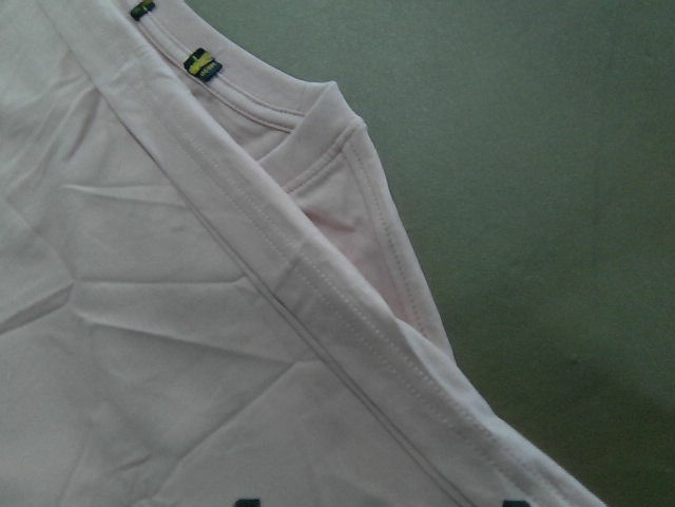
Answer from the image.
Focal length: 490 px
the point at (471, 137) depth (centimetres): 18.0
the point at (585, 151) → the point at (134, 383) length (centimetres): 18.9
real distance the point at (471, 137) to the point at (590, 214) (centimetres): 4.9
closer to viewer the point at (640, 474) vs the point at (585, 151): point at (640, 474)
closest between the point at (520, 263) and the point at (134, 383): point at (520, 263)
depth at the point at (590, 214) (centimetres): 16.5
